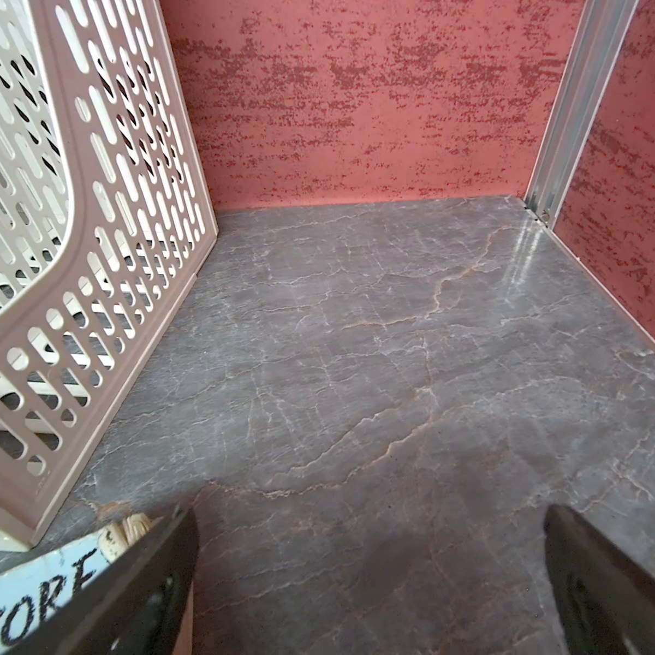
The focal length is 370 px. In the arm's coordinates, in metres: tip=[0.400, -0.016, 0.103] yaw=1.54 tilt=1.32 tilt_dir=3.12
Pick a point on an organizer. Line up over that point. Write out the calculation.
Organizer: at (30, 230)
Spot straight below the gripper: (368, 625)
Error right in the image ~ -0.304 m
Error up in the image ~ 0.255 m
Image right, in the arm's axes = (cos(yaw), sin(yaw)) = (cos(1.54), sin(1.54)) = (0.031, 1.000)
Image up, in the arm's axes = (-sin(yaw), cos(yaw)) = (-1.000, 0.031)
Move = error right * image right + error up * image up = -0.304 * (0.031, 1.000) + 0.255 * (-1.000, 0.031) = (-0.264, -0.296) m
New position = tip + move = (0.400, -0.016) + (-0.264, -0.296) = (0.136, -0.312) m
Length of the move = sqrt((-0.264)**2 + (-0.296)**2) = 0.397 m
Lined up before moving (within 0.02 m)? 0.397 >= 0.02, so no
